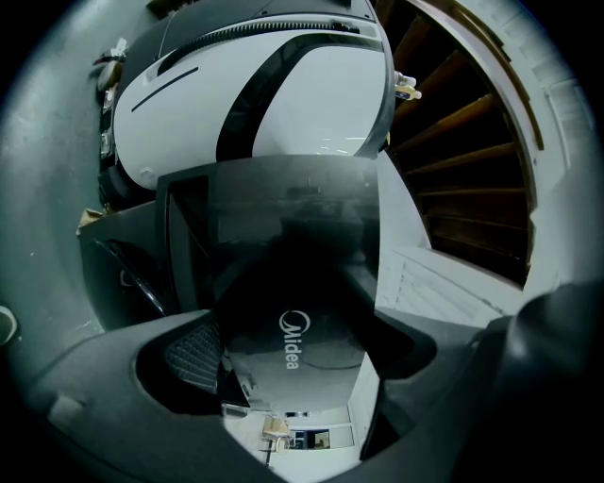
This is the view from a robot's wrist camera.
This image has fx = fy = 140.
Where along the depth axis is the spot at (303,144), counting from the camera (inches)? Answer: Depth: 12.4 inches.
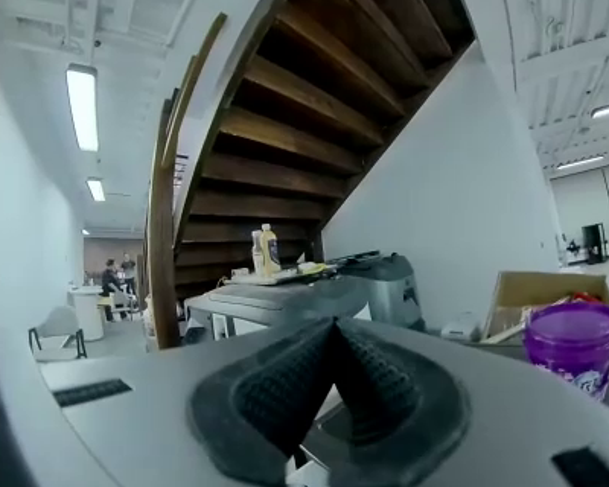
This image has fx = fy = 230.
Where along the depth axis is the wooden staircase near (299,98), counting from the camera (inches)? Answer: Depth: 40.8 inches.
